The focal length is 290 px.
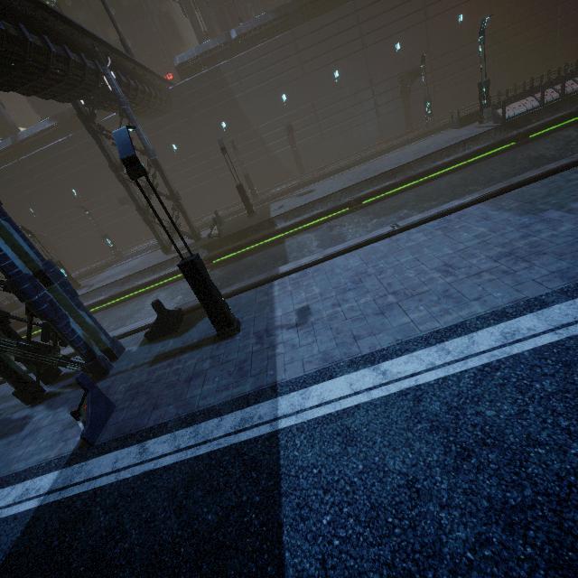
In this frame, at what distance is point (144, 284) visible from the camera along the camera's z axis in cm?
1883

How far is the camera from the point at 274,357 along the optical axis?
683 centimetres

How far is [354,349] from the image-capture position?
606cm

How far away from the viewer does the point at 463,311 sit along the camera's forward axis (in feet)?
19.2

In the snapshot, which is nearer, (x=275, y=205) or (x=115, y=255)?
(x=275, y=205)

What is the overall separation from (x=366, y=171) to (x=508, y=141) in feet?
27.0

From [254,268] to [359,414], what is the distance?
11.6 meters

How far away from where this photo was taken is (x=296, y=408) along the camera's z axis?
533 centimetres

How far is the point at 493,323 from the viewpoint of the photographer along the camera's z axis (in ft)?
17.4

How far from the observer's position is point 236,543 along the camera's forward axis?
3840mm

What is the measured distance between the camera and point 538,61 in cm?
2891

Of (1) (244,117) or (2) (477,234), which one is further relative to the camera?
(1) (244,117)

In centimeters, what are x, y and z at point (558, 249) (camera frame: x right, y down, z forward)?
(593, -86, 636)

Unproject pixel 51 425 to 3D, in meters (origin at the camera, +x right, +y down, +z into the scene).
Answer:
(-6.43, 3.71, 7.84)

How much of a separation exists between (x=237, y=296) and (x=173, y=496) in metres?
6.59

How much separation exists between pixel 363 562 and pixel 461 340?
372cm

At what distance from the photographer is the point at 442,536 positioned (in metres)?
3.17

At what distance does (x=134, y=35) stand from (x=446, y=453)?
161 ft

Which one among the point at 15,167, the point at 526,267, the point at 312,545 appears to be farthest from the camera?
the point at 15,167

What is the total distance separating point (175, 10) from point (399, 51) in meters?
51.0

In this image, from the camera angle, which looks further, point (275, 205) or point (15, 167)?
point (15, 167)

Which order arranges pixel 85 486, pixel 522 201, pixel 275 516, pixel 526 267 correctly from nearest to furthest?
1. pixel 275 516
2. pixel 85 486
3. pixel 526 267
4. pixel 522 201

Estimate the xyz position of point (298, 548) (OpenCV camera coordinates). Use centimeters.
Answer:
(12, 318, 354)
